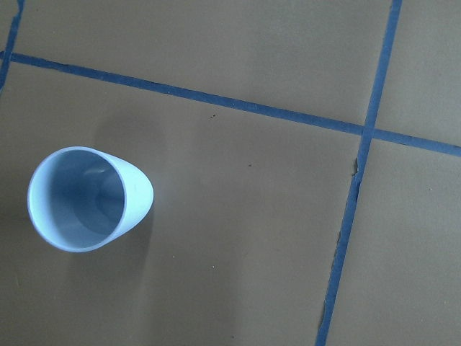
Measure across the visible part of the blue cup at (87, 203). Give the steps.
Real size ≈ 8.7 cm
Edge pixels: (31, 180), (137, 223)
Size in the image = √((137 - 31)² + (223 - 180)²) = 114 px
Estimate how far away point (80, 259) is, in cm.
35.5
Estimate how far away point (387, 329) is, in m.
0.33
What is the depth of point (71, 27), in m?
0.37
